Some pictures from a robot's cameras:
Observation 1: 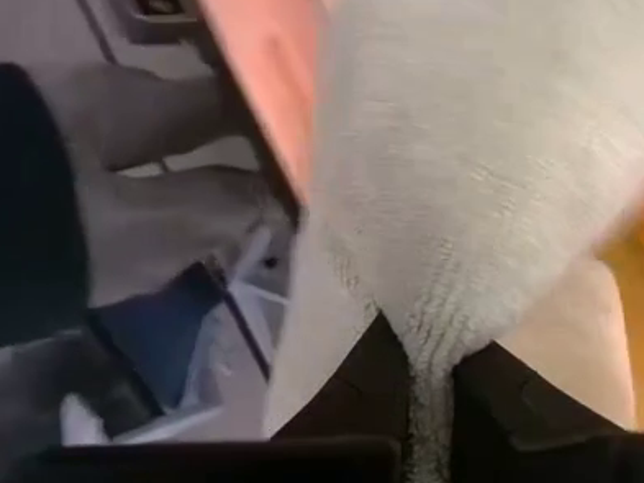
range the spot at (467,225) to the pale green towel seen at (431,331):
0.023 meters
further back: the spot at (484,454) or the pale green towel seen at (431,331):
the pale green towel seen at (431,331)
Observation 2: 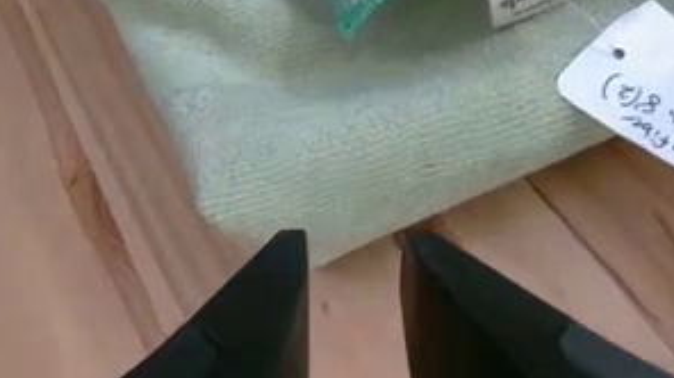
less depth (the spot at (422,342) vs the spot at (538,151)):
the spot at (422,342)
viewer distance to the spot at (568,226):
0.218 meters
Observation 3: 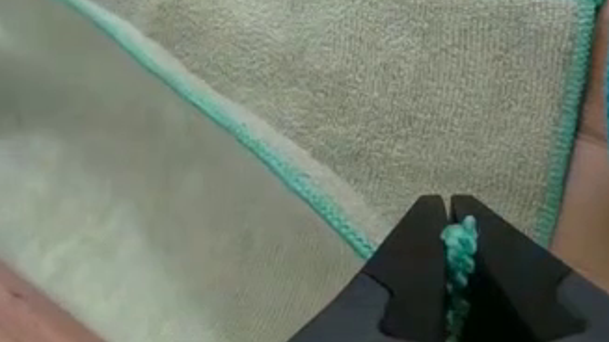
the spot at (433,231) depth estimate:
0.088 meters
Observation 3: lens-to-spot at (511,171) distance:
0.189 meters
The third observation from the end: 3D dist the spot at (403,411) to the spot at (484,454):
0.011 meters
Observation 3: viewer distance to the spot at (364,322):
0.064 meters
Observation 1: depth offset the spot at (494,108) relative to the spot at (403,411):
0.044 meters
